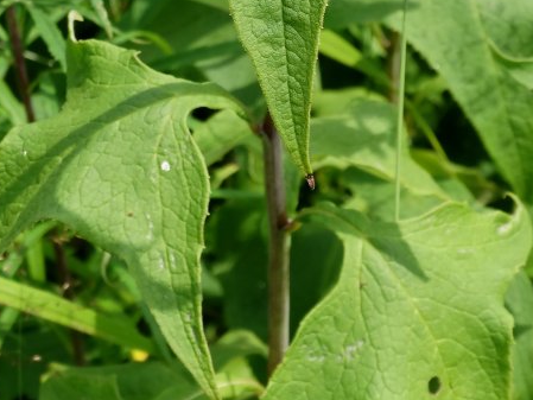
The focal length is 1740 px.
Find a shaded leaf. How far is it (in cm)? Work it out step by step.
Location: (108, 188)
Edge pixels: (87, 43), (201, 385)
Span in the image = √((201 − 87)² + (385 − 43)²) = 360 px
Physical span ≈ 12.9 cm
Distance = focal length × physical span / span in the image = 1740 × 12.9 / 360 = 62.4 cm
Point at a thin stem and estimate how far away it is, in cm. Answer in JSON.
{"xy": [273, 362], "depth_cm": 71.9}
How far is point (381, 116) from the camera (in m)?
0.82
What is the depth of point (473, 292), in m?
0.66
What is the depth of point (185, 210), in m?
0.60
